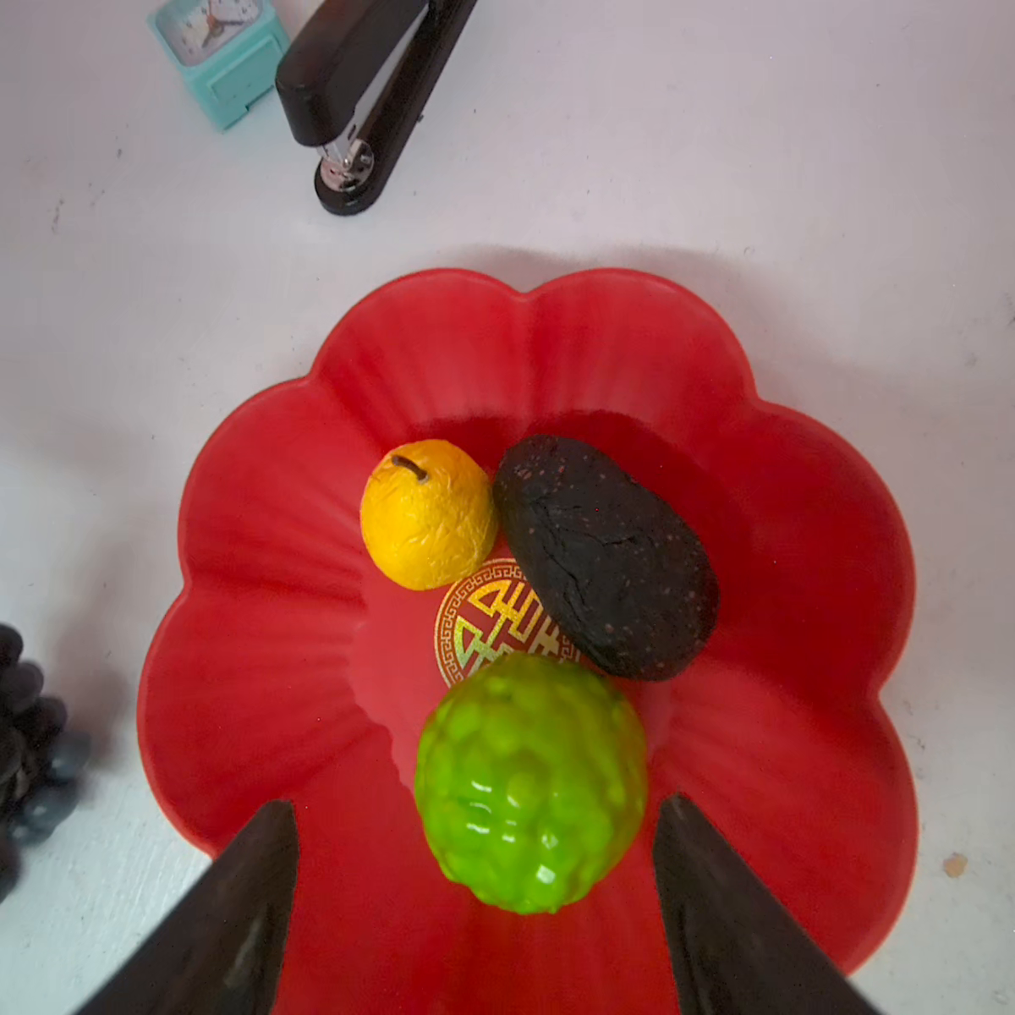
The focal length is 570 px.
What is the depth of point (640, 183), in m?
0.263
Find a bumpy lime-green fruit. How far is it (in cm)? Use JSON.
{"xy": [533, 752], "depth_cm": 15.5}
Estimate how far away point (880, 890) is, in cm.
15.0
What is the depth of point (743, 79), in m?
0.263
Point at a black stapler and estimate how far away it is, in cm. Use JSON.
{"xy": [364, 61], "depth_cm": 25.3}
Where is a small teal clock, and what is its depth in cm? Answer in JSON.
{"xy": [222, 40], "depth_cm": 29.7}
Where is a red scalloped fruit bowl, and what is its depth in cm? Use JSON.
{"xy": [290, 682], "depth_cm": 23.5}
